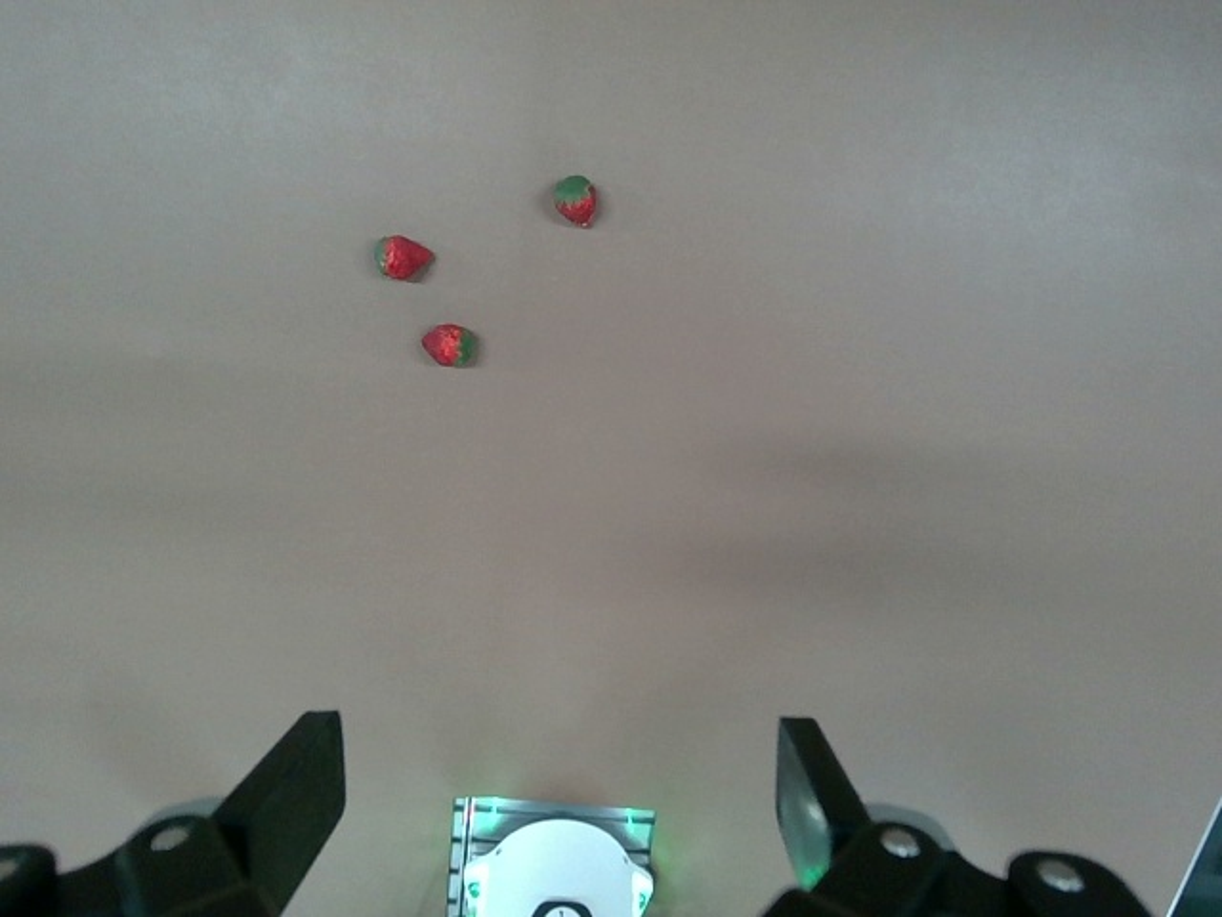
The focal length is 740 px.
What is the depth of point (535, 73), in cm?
52.9
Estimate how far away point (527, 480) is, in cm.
61.9
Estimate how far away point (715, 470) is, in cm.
62.2
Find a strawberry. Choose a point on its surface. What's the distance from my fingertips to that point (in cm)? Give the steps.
Where the fingertips would meet: pixel (567, 730), depth ≈ 16.4 cm
Strawberry: pixel (575, 195), depth ≈ 53.2 cm
Ahead = object depth − fingertip depth = 53.2 − 16.4 = 36.8 cm
Right of the fingertips ≈ -1.8 cm
Down from the fingertips ≈ -25.1 cm
Straight-line distance = √(ahead² + right² + down²) = √(36.8² + (-1.8)² + (-25.1)²) = 44.6 cm
